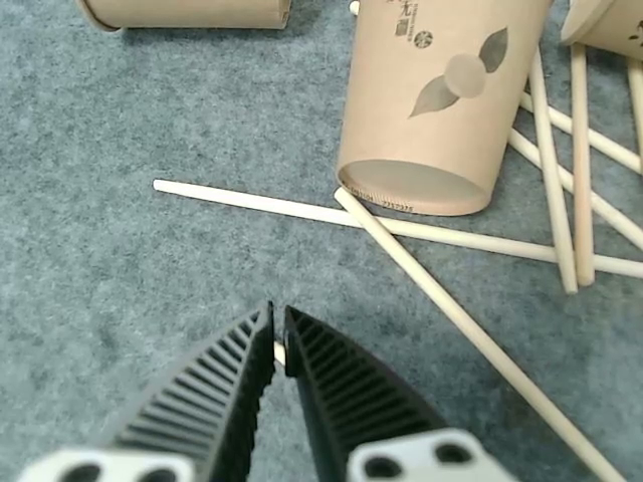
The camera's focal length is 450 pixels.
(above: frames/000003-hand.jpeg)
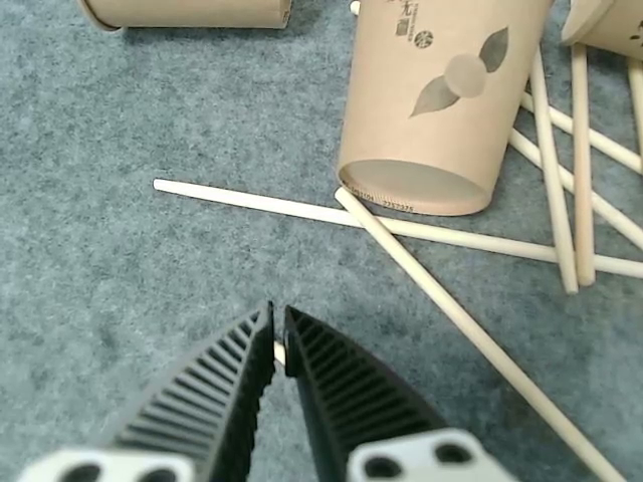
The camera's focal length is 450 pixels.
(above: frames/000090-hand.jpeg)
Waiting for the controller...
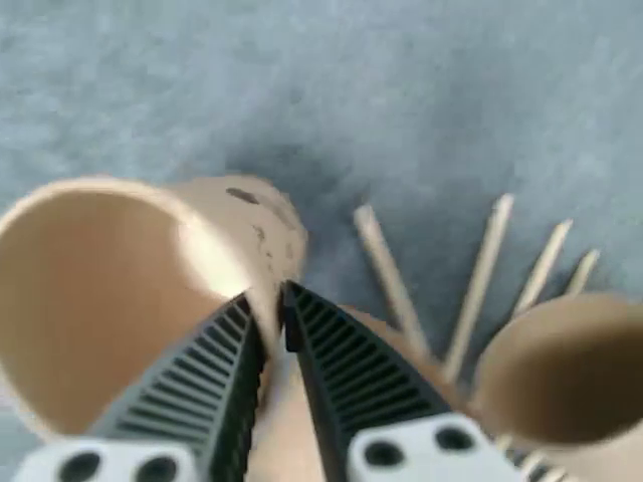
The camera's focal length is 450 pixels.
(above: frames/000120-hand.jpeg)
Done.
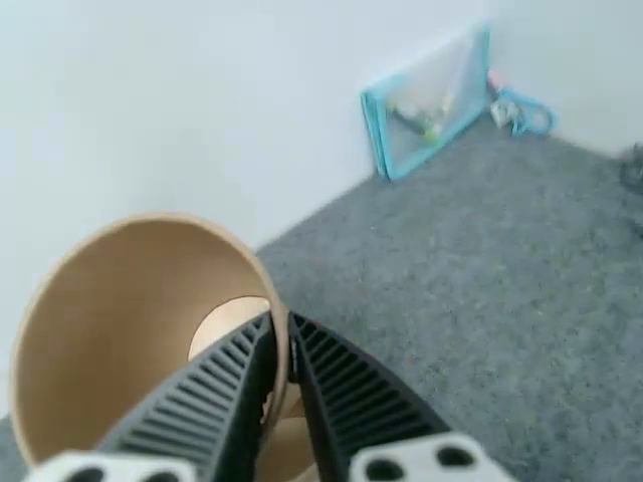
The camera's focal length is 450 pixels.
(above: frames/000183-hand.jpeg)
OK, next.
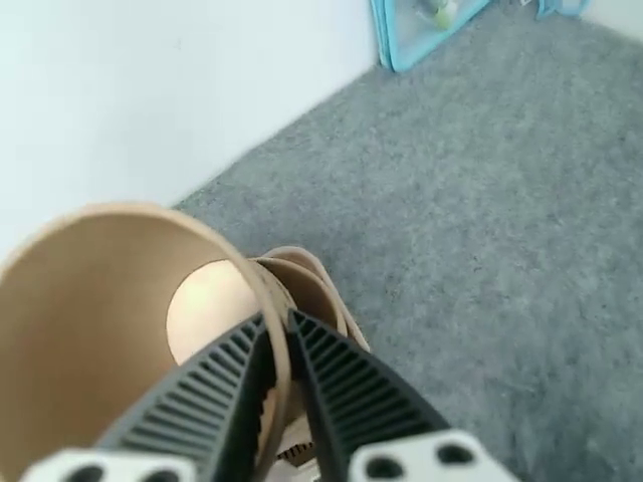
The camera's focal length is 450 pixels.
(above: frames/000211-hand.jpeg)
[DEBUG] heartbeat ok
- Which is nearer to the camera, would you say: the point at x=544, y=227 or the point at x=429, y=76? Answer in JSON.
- {"result": "point at x=544, y=227"}
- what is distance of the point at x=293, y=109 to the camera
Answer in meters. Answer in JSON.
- {"result_m": 0.480}
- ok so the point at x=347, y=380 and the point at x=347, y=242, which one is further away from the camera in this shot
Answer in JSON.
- {"result": "point at x=347, y=242"}
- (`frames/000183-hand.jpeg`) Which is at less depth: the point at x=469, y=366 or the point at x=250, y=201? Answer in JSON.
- {"result": "point at x=469, y=366"}
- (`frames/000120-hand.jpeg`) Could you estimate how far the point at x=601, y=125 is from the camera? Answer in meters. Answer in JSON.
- {"result_m": 0.216}
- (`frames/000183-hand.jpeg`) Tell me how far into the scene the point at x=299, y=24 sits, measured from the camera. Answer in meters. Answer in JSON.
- {"result_m": 0.413}
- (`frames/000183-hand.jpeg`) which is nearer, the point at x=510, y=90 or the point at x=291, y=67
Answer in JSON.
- {"result": "point at x=291, y=67"}
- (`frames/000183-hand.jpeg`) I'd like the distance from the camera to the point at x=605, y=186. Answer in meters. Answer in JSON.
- {"result_m": 0.505}
